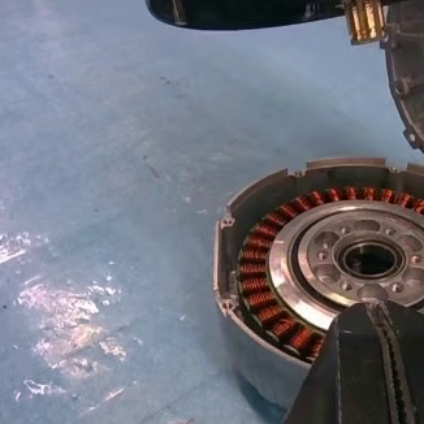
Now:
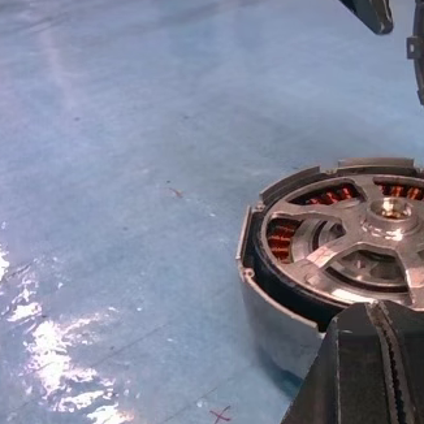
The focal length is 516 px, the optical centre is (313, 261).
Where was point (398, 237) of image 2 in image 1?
moved
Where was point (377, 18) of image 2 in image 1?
moved
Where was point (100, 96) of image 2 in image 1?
[78, 51]
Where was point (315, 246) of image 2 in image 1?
moved
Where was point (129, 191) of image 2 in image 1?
[102, 166]
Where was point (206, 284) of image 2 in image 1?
[177, 278]
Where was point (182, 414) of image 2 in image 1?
out of view
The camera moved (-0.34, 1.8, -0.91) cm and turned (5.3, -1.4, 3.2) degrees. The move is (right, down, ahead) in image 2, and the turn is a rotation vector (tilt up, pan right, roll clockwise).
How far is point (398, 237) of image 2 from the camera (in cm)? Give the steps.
In image 1: it moved, so can't triangulate
Estimated depth ≈ 15.9 cm
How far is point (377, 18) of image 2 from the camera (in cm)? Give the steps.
In image 1: it moved, so can't triangulate
Estimated depth ≈ 15.2 cm
